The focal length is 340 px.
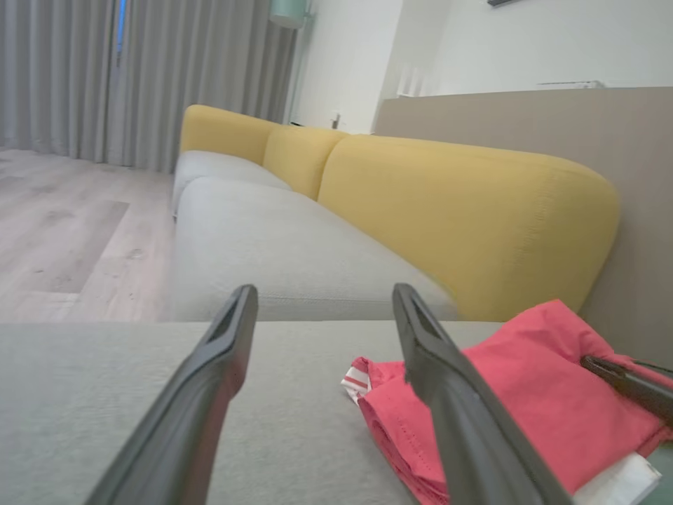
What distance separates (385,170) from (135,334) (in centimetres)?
98.9

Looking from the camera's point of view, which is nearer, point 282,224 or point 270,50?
point 282,224

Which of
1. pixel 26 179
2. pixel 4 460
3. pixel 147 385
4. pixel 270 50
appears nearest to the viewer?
pixel 4 460

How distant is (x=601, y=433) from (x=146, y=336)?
1.236 feet

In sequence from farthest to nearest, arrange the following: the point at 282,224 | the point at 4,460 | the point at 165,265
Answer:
the point at 165,265 > the point at 282,224 > the point at 4,460

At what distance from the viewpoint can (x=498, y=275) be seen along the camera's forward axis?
73.7 centimetres

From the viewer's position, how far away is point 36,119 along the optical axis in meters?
2.704

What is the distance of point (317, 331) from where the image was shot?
39.9 cm

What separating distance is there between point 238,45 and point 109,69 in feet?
3.679

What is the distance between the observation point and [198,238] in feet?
2.383

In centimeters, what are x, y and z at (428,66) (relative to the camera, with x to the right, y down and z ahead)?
(49.0, -99.4, 187.9)

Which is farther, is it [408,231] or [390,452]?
[408,231]

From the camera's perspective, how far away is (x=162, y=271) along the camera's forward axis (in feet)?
4.121

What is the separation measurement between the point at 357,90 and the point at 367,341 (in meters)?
1.980

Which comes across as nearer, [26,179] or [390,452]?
[390,452]

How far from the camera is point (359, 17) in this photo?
2163mm

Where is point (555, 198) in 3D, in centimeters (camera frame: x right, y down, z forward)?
(42.9, -10.6, 68.7)

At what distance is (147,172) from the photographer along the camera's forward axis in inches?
117.70

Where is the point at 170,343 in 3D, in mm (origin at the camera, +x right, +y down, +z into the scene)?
(-156, 85, 311)

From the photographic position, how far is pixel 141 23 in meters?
2.795

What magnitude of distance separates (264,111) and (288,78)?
39.7 centimetres

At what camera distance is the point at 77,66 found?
106.65 inches

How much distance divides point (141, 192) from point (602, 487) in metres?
2.615
